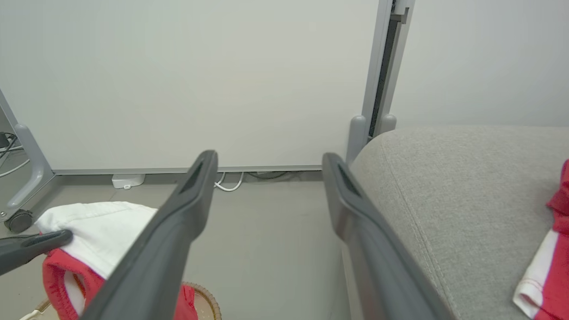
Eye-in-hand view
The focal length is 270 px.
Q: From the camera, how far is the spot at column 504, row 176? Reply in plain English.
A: The depth of the spot at column 504, row 176 is 305 millimetres.
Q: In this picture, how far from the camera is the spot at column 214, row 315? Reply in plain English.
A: Looking through the camera, the spot at column 214, row 315 is about 380 millimetres away.
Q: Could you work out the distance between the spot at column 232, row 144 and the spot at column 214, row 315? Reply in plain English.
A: Straight-line distance, the spot at column 232, row 144 to the spot at column 214, row 315: 451 millimetres.
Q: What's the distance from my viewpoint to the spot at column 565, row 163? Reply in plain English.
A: From the viewpoint of this photo, the spot at column 565, row 163 is 247 millimetres away.
